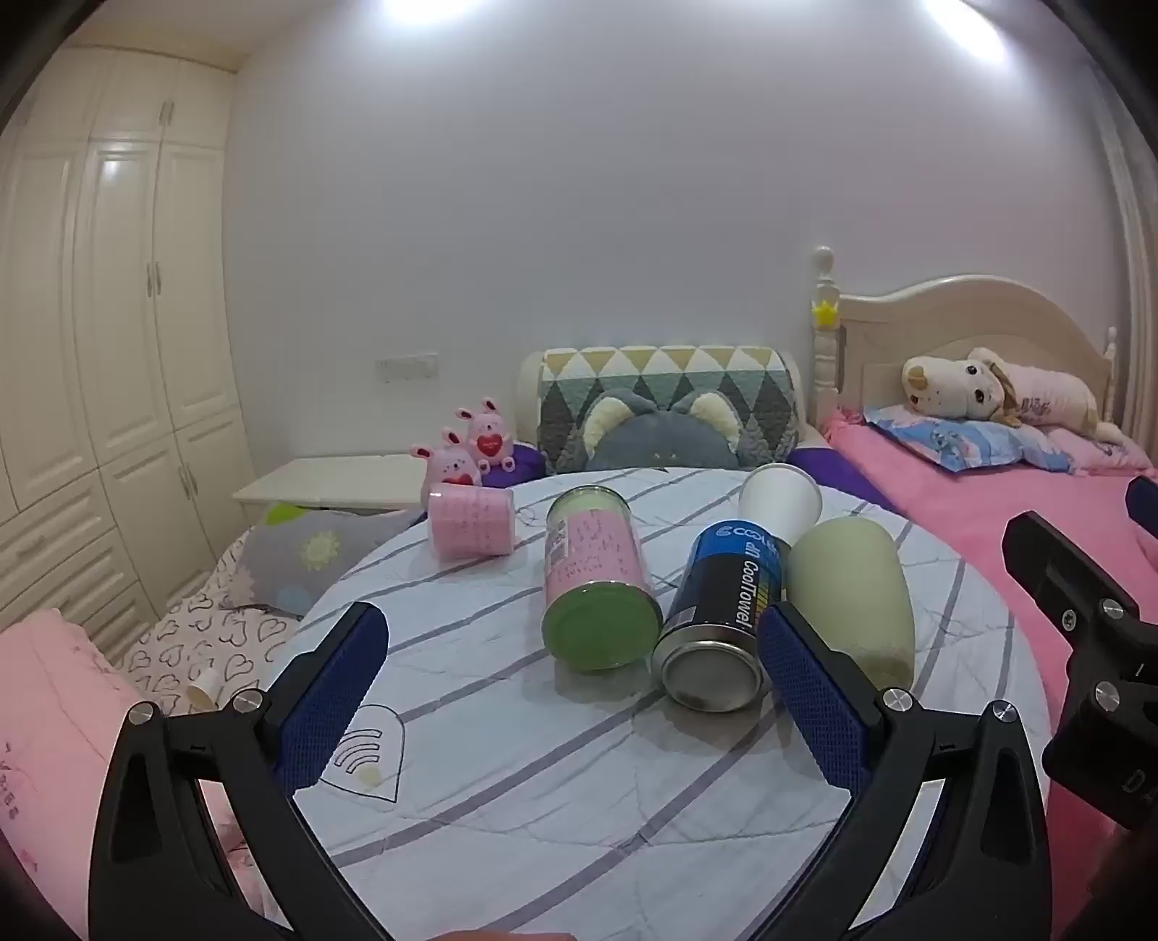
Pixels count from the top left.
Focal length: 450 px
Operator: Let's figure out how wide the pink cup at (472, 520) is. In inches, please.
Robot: 2.8 in
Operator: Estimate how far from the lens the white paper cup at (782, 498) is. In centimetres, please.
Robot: I'd say 30.7 cm.
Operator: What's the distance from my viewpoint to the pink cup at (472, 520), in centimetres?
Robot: I'd estimate 35.0 cm.
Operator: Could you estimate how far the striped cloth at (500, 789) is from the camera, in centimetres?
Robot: Roughly 16.8 cm from the viewpoint.
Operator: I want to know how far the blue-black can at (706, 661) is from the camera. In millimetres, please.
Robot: Around 192 mm.
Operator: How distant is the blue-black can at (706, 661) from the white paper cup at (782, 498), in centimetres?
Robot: The distance is about 16.4 cm.
